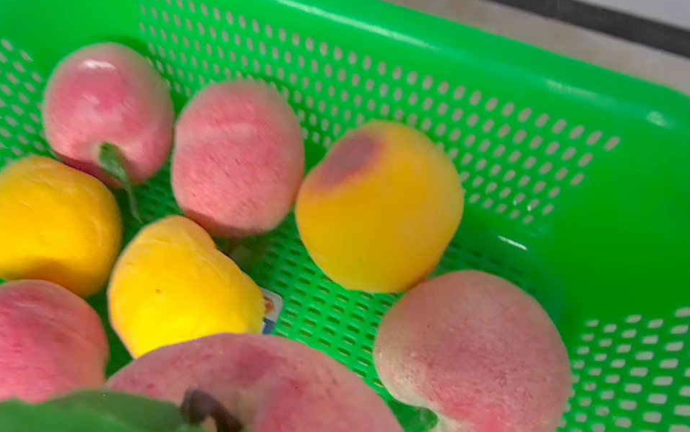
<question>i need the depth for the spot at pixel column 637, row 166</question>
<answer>Somewhere near 25.3 cm.</answer>
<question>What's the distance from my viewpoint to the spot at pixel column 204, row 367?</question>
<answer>Estimated at 8.3 cm.</answer>
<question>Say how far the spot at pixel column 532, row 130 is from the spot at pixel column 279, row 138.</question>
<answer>It's about 11.6 cm.</answer>
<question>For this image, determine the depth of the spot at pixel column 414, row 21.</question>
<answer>Somewhere near 23.9 cm.</answer>
